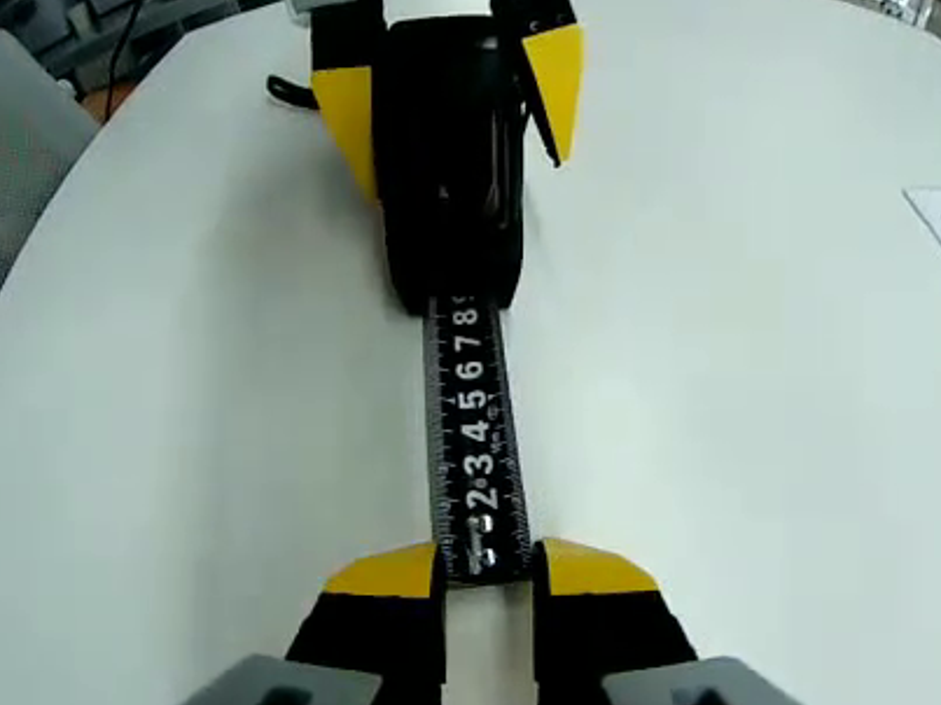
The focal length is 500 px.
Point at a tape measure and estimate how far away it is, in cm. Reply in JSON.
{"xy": [482, 535], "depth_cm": 11.5}
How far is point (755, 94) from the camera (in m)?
0.276
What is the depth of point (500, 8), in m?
0.139
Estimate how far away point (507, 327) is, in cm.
17.1
